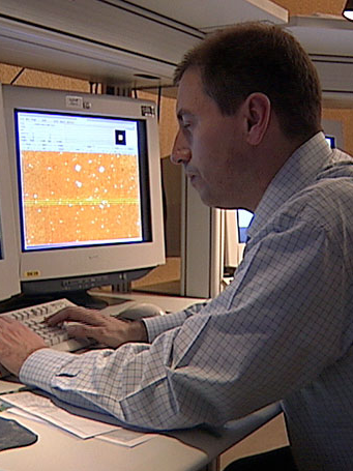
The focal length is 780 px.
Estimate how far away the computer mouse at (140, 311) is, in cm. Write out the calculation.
Edges: (117, 317), (159, 307)
Real size ≈ 8.7 cm
Apparent size = √((159 − 117)² + (317 − 307)²) = 43 px
Distance from the camera = focal length × real size ÷ apparent size = 780 × 8.7 ÷ 43 = 157.8 cm
